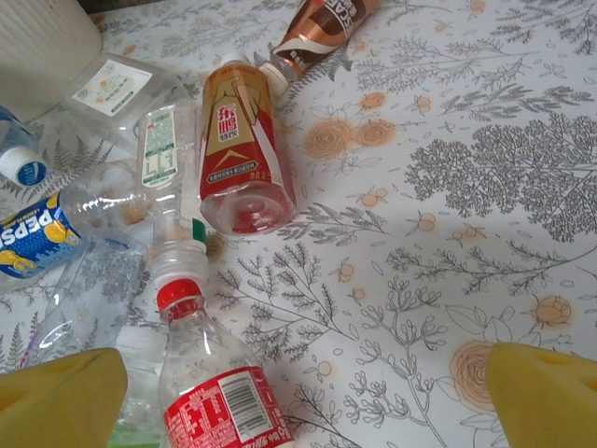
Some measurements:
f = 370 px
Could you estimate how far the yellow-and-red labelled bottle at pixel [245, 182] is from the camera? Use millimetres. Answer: 247 mm
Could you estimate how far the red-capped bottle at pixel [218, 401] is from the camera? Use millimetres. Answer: 189 mm
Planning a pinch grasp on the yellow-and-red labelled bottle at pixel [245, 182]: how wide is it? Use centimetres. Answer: 6.0 cm
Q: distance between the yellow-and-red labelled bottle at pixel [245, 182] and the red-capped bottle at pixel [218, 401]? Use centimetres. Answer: 13.4 cm
